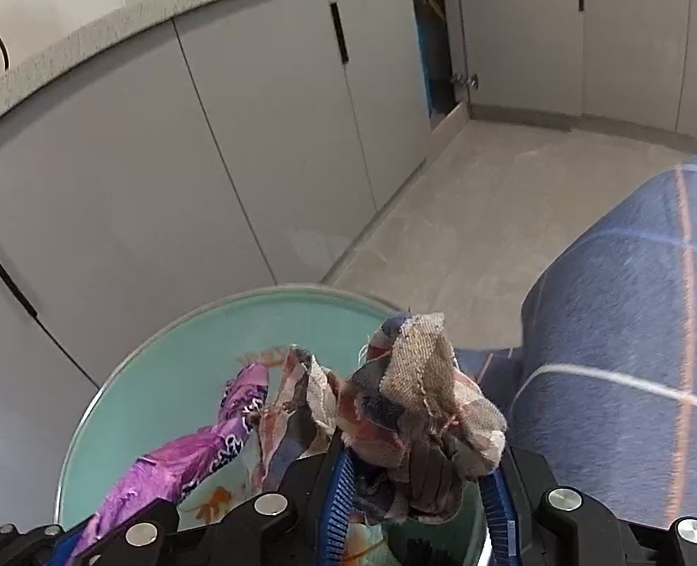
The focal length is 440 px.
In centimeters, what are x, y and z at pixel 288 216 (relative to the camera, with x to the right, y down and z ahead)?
(-12.3, -13.4, 87.6)

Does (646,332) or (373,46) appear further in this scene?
(373,46)

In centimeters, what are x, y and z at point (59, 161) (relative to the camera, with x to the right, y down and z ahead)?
(-37.1, -15.6, 45.0)

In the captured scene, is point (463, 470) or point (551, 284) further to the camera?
point (551, 284)

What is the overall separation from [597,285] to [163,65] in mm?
620

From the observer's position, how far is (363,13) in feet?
2.92

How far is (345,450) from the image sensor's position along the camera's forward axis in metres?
0.09

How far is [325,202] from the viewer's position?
970 millimetres

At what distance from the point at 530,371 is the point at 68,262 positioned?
1.846 feet

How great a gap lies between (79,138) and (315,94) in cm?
51.0

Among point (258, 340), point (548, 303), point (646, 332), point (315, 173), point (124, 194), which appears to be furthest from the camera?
point (315, 173)

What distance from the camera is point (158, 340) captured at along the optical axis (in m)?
0.24

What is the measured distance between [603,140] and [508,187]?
1.744ft

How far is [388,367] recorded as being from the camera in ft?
0.30

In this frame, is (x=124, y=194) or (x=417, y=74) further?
(x=417, y=74)

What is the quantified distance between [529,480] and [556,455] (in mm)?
55

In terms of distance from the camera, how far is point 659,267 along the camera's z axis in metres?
0.16

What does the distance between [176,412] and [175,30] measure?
55.1 cm

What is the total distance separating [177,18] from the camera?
0.53 metres

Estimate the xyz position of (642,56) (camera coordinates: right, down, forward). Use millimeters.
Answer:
(967, -816, 1106)

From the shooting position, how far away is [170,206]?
2.055 feet

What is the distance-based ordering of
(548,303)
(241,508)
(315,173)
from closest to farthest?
1. (241,508)
2. (548,303)
3. (315,173)

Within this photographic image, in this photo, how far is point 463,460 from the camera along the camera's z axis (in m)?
0.08
